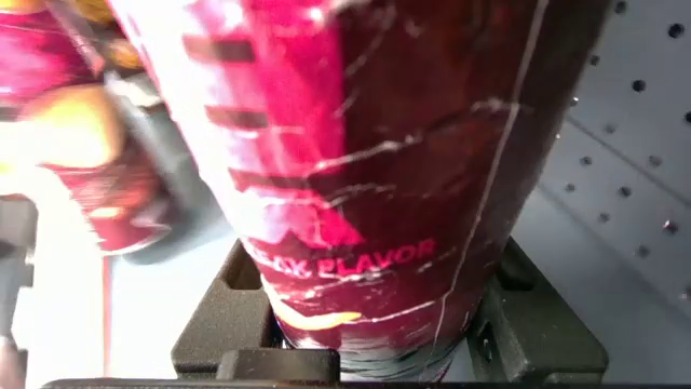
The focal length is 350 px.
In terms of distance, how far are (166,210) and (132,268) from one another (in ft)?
0.152

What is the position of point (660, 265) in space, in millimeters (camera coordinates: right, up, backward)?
(162, -37, -179)

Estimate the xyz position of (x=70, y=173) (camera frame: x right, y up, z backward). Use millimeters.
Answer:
(-158, 12, -202)

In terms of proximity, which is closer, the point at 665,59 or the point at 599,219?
the point at 665,59

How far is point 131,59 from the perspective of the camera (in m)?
0.299

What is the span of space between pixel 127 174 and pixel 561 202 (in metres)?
0.277

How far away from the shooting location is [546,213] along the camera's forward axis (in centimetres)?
23.1

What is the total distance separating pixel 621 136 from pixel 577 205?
0.056 metres

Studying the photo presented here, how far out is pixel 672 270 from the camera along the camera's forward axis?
6.86 inches

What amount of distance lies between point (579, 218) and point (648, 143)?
68mm

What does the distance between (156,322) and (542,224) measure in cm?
25.3

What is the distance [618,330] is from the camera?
0.614ft

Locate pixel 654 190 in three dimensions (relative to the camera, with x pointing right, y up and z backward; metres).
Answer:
(0.149, 0.001, -0.167)

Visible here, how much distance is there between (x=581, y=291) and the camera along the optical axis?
0.657ft

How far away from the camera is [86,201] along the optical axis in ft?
0.700

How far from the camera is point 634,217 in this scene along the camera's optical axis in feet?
0.599

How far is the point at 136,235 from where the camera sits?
0.235 meters

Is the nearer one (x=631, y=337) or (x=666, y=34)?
(x=666, y=34)

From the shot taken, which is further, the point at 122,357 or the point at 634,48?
the point at 122,357

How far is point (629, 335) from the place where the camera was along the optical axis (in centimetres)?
18.5

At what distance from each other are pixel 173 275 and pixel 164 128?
16.0 cm
